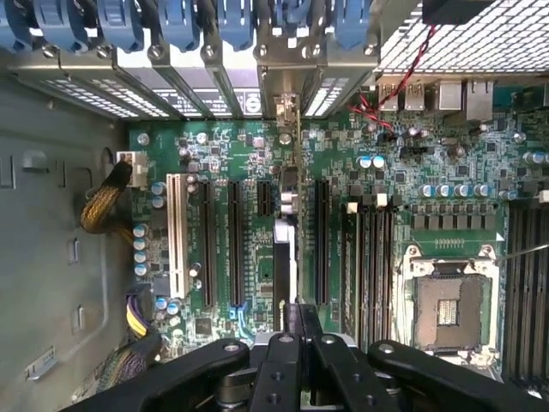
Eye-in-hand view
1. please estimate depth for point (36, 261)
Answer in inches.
about 6.1 in
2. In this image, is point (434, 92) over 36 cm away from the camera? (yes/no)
no
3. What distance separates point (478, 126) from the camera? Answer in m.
about 0.234 m
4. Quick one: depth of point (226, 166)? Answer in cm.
about 24.1 cm
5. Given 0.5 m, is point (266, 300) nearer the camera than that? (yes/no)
yes
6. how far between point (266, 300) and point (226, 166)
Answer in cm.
about 10.2 cm
